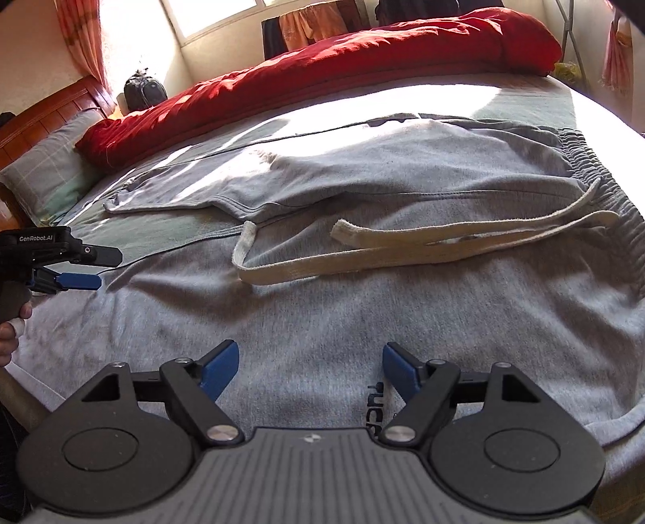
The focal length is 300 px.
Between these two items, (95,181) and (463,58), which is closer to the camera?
(463,58)

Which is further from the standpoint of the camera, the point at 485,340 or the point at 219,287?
the point at 219,287

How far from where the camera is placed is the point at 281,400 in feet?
0.500

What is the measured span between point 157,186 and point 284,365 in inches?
20.98

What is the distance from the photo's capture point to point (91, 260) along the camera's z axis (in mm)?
199

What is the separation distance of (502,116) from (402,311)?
39.0 centimetres

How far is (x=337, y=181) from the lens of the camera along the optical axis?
0.252m

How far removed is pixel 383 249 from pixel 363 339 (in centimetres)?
6.7

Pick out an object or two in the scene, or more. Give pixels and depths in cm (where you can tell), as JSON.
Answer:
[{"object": "black lettering", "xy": [372, 407], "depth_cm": 13.7}, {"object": "pillow", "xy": [44, 177]}]

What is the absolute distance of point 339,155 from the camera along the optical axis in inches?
12.90

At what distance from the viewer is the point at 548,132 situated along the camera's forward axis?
24.0 cm

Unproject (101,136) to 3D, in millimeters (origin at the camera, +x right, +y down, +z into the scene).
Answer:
(-914, -609, 953)

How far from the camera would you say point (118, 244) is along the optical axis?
0.392m

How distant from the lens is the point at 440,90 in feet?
1.570

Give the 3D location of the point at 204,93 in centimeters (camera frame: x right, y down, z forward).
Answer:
(-33.9, -57.2, 76.4)

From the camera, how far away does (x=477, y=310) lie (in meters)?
0.154

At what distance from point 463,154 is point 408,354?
0.239 metres

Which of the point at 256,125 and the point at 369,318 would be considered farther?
the point at 256,125
